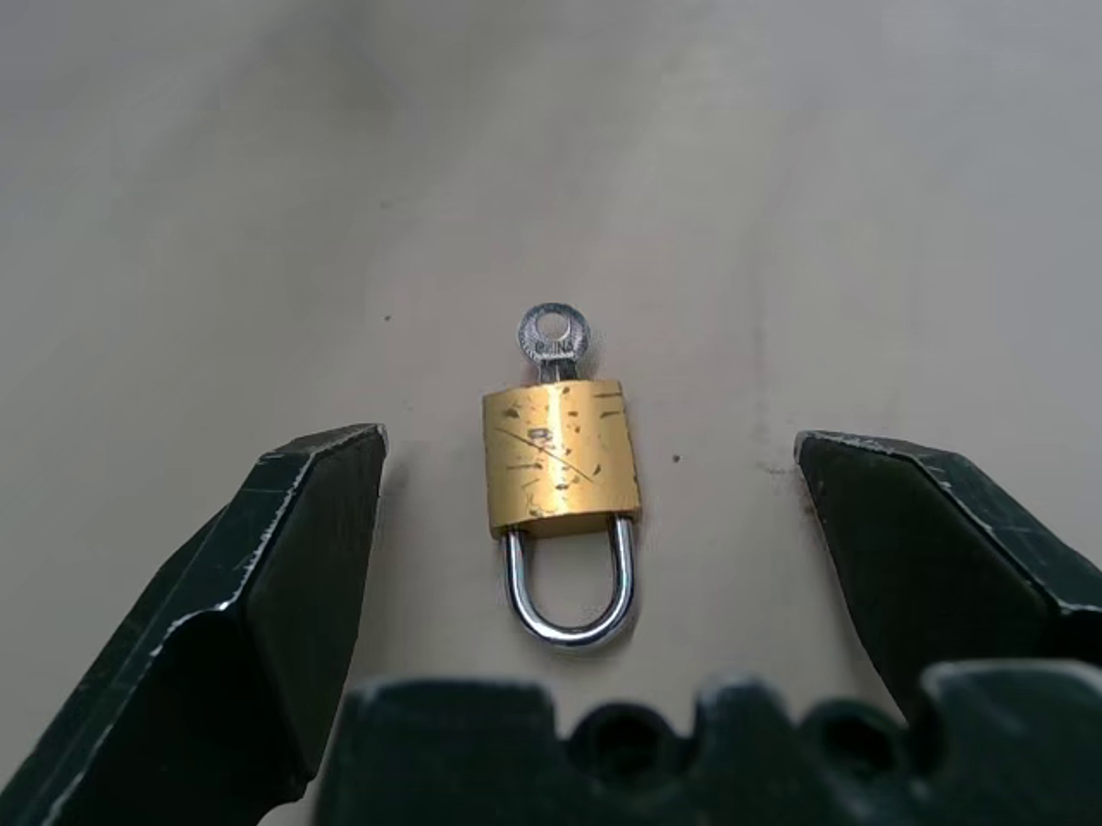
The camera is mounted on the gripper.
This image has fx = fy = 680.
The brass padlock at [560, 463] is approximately 2.2 cm in width.
